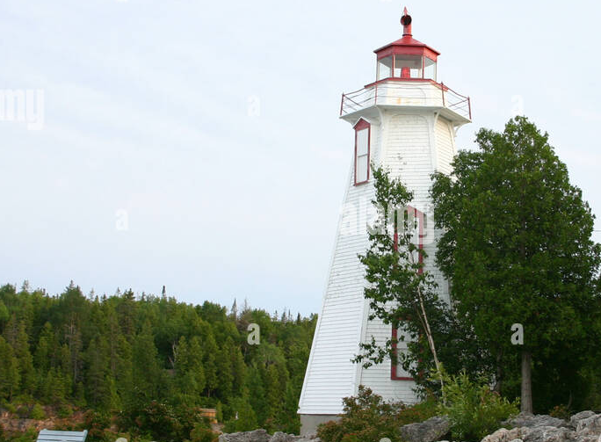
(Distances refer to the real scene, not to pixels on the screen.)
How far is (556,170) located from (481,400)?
33.7 feet

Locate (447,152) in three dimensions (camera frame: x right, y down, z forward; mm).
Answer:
(5880, -2738, 35857)

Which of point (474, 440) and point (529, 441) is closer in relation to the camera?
point (529, 441)

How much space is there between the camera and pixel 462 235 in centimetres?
3110

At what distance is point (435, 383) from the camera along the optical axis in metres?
30.9

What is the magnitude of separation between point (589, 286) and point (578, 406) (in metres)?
6.27

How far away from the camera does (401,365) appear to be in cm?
3198

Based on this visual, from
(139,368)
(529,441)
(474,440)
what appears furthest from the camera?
(139,368)

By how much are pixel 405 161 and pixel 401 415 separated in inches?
480

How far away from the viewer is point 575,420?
77.0 ft

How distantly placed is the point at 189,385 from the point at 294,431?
45487 millimetres

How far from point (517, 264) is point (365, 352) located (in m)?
6.62

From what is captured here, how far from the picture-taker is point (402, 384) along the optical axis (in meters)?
32.0

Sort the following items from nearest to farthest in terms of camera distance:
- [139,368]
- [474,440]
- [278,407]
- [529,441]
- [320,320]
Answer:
[529,441] < [474,440] < [320,320] < [278,407] < [139,368]

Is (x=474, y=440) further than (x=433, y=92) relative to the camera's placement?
No

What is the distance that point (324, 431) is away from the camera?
27.0 m

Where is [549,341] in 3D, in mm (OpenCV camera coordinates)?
(8082, 3904, 28634)

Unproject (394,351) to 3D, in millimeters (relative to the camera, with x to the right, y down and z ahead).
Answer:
(3389, 4698, 32113)

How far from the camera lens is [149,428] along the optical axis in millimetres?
35451

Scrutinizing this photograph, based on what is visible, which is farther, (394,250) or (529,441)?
(394,250)

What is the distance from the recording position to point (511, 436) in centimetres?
1919

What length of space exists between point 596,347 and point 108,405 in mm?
58784

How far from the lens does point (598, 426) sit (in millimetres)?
20751
